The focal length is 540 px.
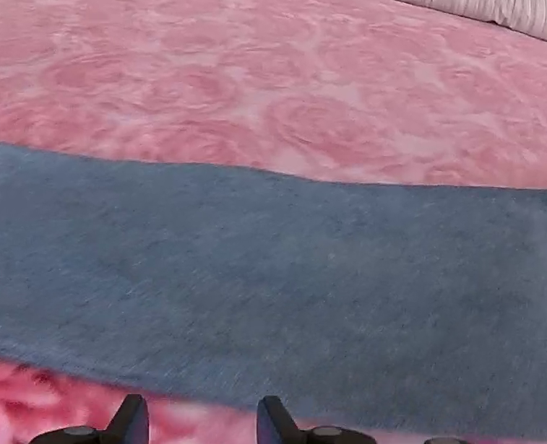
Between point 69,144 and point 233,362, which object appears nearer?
point 233,362

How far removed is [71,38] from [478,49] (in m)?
0.569

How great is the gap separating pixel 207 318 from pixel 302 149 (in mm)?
213

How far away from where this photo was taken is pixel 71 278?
0.287 meters

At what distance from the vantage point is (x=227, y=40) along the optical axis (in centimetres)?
64.4

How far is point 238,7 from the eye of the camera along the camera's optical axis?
75.5 cm

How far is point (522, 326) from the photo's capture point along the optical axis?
30.3 centimetres

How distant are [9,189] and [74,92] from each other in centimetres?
19.3

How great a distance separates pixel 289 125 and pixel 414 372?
0.276 m

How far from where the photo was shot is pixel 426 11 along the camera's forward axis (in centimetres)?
85.6

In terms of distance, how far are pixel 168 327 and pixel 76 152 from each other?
202 millimetres

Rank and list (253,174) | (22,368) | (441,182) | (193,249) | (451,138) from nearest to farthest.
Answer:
(22,368) → (193,249) → (253,174) → (441,182) → (451,138)

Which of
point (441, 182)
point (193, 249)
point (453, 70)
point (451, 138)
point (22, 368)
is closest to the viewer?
point (22, 368)

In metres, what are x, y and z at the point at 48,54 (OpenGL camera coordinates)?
(-0.253, 0.201, -0.576)

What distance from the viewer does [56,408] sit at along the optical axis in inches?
9.40

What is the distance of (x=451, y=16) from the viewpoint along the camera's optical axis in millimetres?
857

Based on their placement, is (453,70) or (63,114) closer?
(63,114)

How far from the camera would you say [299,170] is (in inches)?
16.70

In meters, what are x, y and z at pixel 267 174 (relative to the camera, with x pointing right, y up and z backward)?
(-0.004, 0.034, -0.384)

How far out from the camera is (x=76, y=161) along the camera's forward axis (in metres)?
0.373

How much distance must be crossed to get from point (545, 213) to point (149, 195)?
0.997ft

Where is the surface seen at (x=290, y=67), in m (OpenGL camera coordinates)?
(0.021, 0.173, -0.596)

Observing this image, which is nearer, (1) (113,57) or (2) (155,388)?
(2) (155,388)
